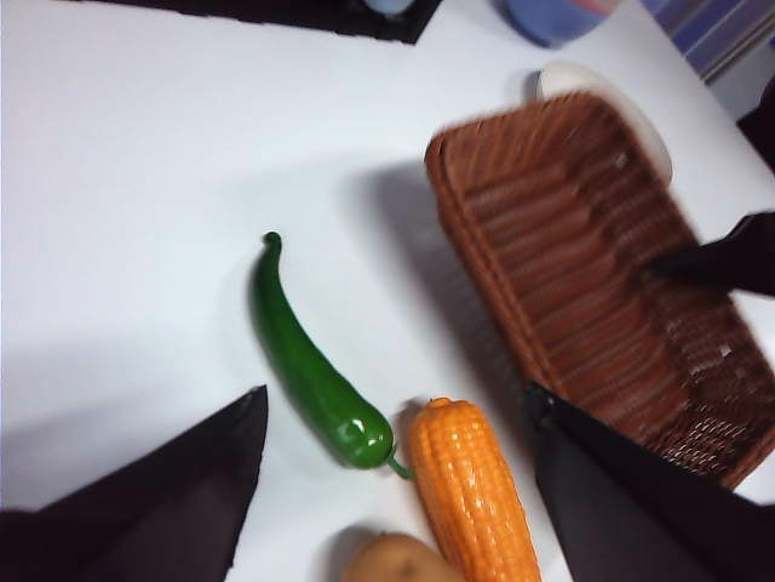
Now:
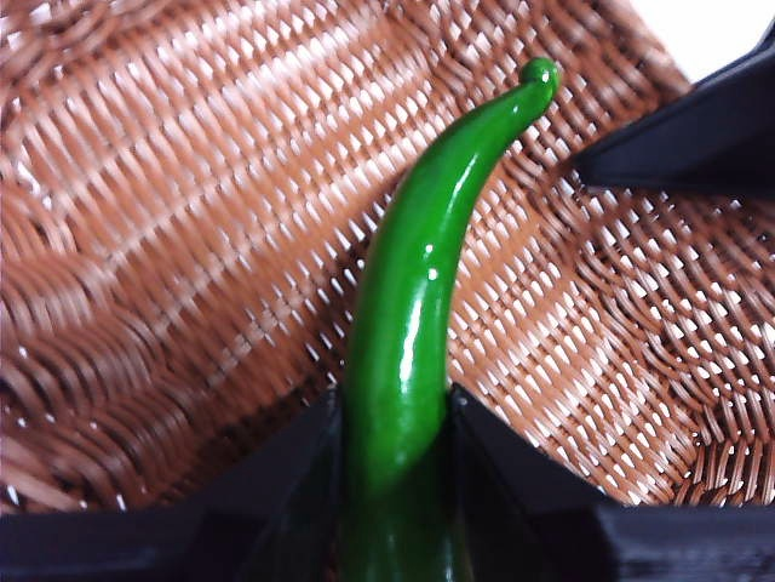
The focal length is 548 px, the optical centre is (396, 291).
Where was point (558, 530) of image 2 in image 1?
on the gripper
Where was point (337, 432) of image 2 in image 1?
on the gripper
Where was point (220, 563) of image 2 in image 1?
on the gripper
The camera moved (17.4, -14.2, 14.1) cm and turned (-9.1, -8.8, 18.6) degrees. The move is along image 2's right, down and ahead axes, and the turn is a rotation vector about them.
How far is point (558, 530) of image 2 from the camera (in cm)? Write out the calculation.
In image 1: it moves with the camera, so can't triangulate
Depth by eye ~ 6.7 cm
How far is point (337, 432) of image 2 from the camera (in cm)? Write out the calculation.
In image 1: it moves with the camera, so can't triangulate
Depth by eye ~ 11.3 cm
